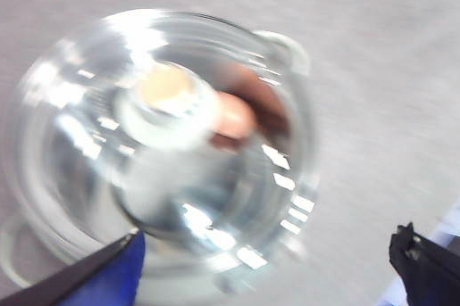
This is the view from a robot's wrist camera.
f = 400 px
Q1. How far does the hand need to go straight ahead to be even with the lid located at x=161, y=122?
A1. 17.3 cm.

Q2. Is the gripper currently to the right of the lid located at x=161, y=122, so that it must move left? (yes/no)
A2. Yes.

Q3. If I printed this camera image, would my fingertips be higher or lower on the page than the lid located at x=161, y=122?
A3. Lower.

